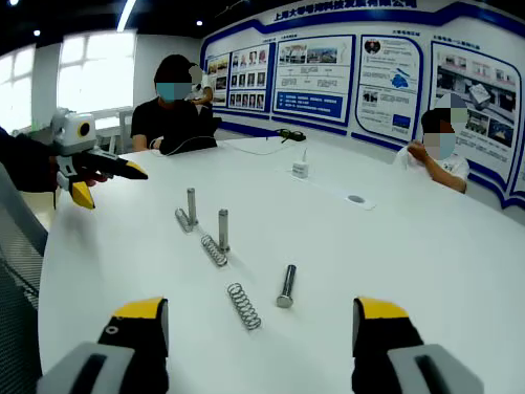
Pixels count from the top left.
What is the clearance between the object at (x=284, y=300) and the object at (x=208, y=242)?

approximately 72 millimeters

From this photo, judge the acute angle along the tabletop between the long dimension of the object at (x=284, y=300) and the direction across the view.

approximately 73 deg

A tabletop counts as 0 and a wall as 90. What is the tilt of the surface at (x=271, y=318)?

approximately 0 deg

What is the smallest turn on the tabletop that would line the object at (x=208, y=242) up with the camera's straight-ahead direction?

approximately 39 deg

